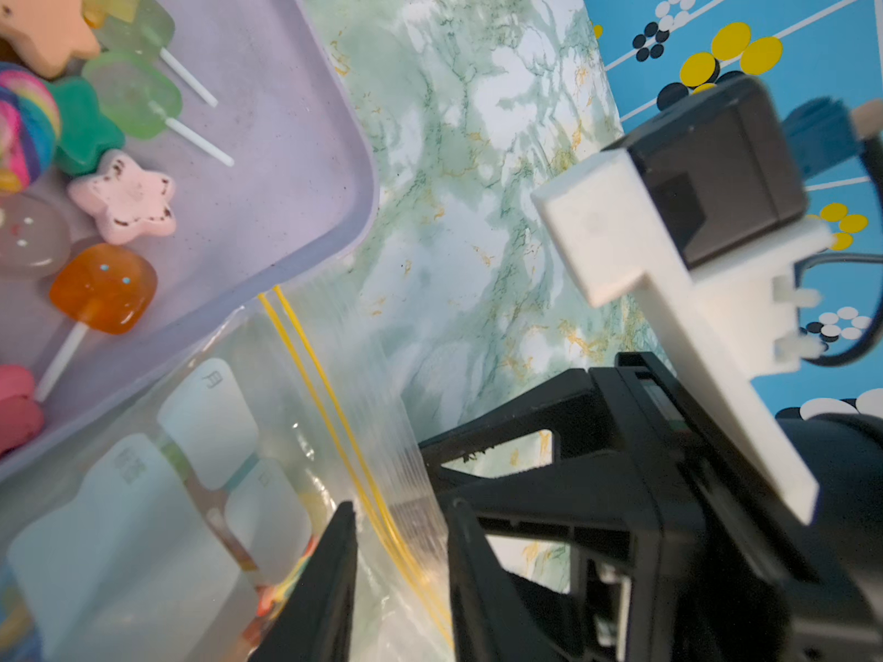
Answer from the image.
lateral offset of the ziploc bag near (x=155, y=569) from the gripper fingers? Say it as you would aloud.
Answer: Five centimetres to the left
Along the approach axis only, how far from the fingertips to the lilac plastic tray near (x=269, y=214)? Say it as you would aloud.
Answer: Eight centimetres
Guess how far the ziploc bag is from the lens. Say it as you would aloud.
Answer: Eight centimetres
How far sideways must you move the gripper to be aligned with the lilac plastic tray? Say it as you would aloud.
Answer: Five centimetres to the left
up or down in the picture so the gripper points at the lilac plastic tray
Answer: Up
